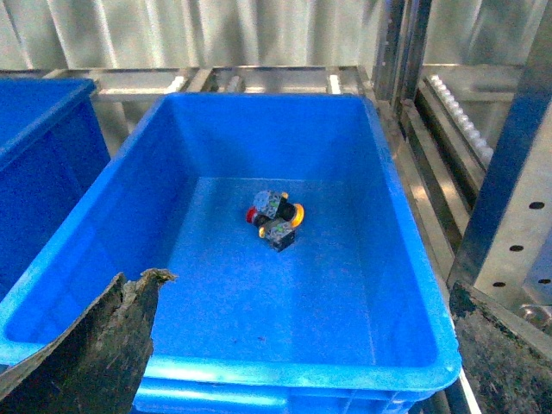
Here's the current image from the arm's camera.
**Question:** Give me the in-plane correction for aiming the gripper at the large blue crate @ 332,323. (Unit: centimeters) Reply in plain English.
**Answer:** 6.2 centimeters right and 27.0 centimeters down to line up with the large blue crate @ 332,323.

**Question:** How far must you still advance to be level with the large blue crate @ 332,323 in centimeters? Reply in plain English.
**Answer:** Close to 22.7 centimeters.

